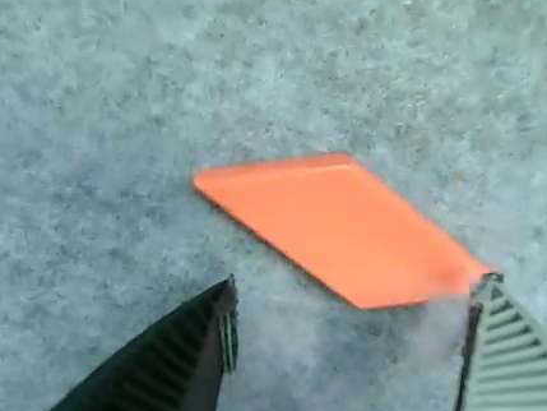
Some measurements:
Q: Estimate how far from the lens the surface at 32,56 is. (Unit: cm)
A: Roughly 12.3 centimetres
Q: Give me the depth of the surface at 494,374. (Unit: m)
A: Roughly 0.091 metres
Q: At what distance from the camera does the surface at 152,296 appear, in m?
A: Roughly 0.141 metres
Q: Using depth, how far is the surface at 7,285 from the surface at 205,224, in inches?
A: Roughly 2.0 inches
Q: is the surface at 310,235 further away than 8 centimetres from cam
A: Yes
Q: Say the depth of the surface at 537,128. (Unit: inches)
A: Roughly 5.2 inches
